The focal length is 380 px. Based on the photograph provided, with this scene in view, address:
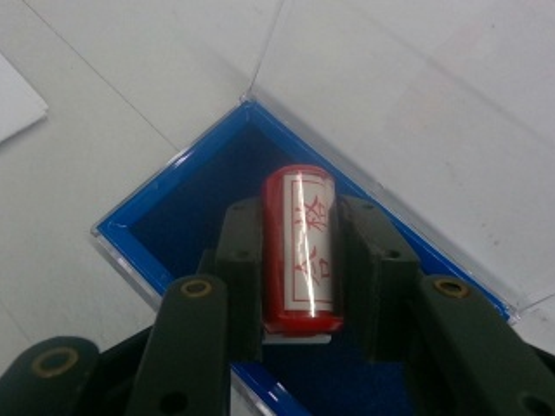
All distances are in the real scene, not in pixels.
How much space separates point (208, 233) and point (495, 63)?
0.586 ft

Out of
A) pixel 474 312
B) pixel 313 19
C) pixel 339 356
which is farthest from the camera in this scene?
pixel 313 19

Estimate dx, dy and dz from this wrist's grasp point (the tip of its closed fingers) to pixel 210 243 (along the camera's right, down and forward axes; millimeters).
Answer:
(-30, 5, 26)

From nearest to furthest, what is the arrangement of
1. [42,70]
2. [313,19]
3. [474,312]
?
[474,312] → [42,70] → [313,19]

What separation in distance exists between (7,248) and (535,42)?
0.923 ft

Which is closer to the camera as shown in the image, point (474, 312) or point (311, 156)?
point (474, 312)

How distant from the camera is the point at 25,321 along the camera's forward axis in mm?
136

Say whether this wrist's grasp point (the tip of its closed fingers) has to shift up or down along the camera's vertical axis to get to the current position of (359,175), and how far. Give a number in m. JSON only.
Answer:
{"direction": "up", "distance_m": 0.023}

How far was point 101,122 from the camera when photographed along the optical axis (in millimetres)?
169

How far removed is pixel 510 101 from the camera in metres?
0.20

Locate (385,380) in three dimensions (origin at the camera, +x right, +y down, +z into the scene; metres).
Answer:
(0.037, 0.059, 0.128)

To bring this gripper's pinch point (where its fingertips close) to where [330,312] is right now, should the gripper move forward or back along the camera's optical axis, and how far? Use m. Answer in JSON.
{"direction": "back", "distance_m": 0.023}

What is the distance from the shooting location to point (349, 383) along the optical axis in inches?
4.99

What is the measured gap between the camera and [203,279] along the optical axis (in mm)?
74

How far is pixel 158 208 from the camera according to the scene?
14.1cm

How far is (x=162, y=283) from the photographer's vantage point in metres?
0.13

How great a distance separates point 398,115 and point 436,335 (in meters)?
0.14

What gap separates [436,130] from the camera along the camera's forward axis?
184mm

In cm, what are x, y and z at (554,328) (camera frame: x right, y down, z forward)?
(11.2, 4.9, 15.5)

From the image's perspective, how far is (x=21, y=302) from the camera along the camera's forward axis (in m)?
0.14

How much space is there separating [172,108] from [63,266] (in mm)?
84

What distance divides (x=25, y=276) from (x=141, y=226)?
0.169ft

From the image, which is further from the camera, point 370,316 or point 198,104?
point 198,104

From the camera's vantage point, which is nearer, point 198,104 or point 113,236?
point 113,236

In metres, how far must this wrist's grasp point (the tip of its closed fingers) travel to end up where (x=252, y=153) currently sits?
0.05

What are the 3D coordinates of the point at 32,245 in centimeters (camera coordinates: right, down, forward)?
(-9.8, 1.5, 14.7)

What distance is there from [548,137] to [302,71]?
0.415 feet
